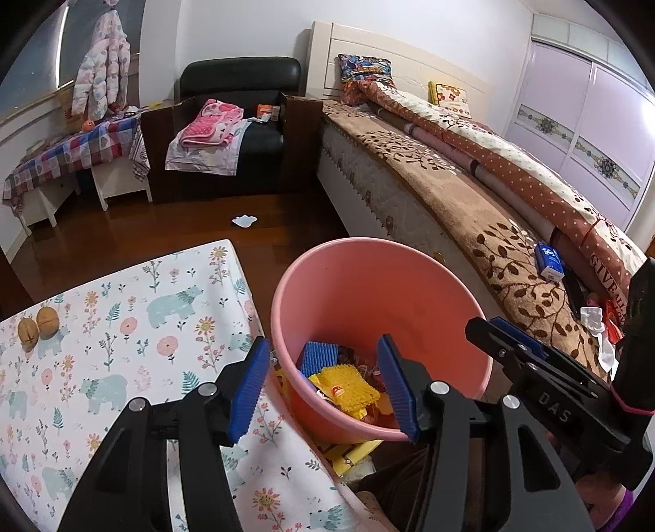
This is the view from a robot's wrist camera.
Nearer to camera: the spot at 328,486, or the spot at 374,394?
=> The spot at 328,486.
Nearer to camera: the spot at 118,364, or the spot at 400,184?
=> The spot at 118,364.
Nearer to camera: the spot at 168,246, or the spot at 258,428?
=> The spot at 258,428.
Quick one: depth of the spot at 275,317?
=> 198 millimetres.
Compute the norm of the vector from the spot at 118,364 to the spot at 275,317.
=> 173 millimetres.
